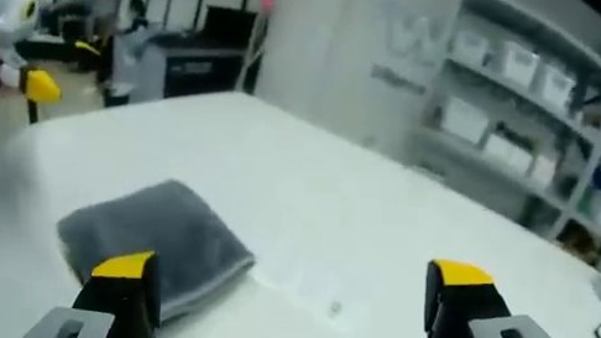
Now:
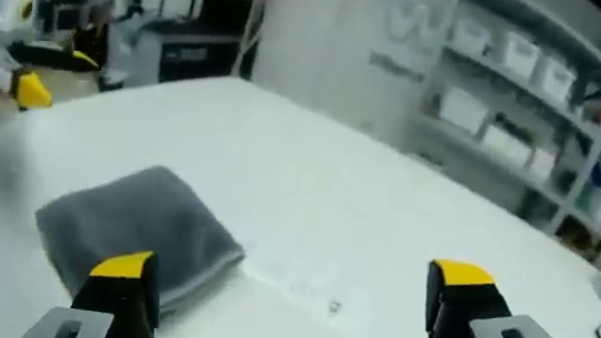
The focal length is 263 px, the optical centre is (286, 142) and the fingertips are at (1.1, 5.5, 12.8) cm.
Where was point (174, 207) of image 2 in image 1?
[188, 217]
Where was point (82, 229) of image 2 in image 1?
[103, 239]
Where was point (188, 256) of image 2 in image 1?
[201, 264]
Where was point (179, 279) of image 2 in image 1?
[191, 284]
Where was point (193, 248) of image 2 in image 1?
[206, 256]
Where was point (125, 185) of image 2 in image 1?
[141, 197]
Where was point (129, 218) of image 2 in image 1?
[147, 229]
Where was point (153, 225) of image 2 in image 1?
[169, 235]
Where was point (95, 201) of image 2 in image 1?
[115, 212]
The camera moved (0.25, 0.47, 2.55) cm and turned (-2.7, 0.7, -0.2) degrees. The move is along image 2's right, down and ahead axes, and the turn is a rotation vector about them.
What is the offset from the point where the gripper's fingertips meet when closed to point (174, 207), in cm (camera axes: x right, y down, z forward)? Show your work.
Match in image 1: (188, 217)
Lens distortion: too large to triangulate
Estimated depth ≈ 25.7 cm
Right of the camera ≈ -12.0 cm
Down from the camera ≈ 7.0 cm
Offset = (right, down, depth) - fingertips = (-12.0, 7.0, 25.7) - (1.1, 5.5, 12.8) = (-13.1, 1.5, 12.9) cm
Is that point where the fingertips would close? no
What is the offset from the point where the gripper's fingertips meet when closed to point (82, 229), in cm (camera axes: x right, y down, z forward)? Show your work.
Match in image 1: (103, 239)
Lens distortion: too large to triangulate
Estimated depth ≈ 18.0 cm
Right of the camera ≈ -19.1 cm
Down from the camera ≈ 8.2 cm
Offset = (right, down, depth) - fingertips = (-19.1, 8.2, 18.0) - (1.1, 5.5, 12.8) = (-20.2, 2.7, 5.2) cm
Is that point where the fingertips would close? no
